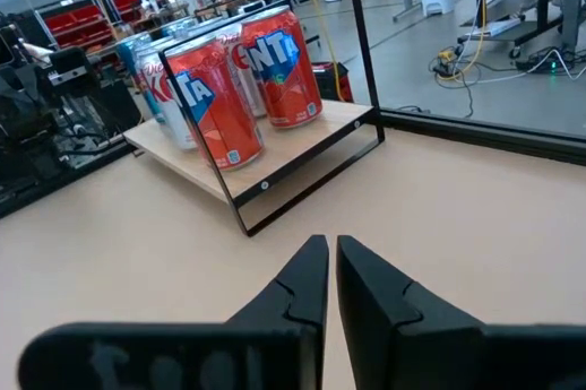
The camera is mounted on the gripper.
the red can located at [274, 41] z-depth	37 cm
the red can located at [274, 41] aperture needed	6 cm
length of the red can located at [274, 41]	12 cm
